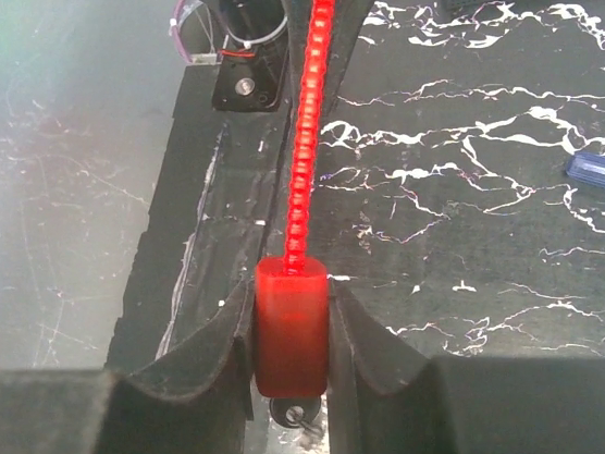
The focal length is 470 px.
Give the depth of the point at <435, 98> relative to the camera. Use m. No need to be exact. Reply in plain English.
That's 0.41 metres.
Of the two, the point at <36, 124> and the point at <602, 175>, which one is farther back? Reply in plain English.
The more distant is the point at <36, 124>.
The point at <602, 86> nearer to the lens than the point at <38, 64>? Write 1 for yes and 0 for no.
1
I'd like to know which is nearer the camera: the point at <446, 0> or the point at <517, 188>. Reply in plain English.
The point at <517, 188> is the nearer one.
how far is the point at <517, 188> from the point at <36, 124> in real life
Use m. No need to be exact. Reply in plain English.
The distance is about 0.51 metres.
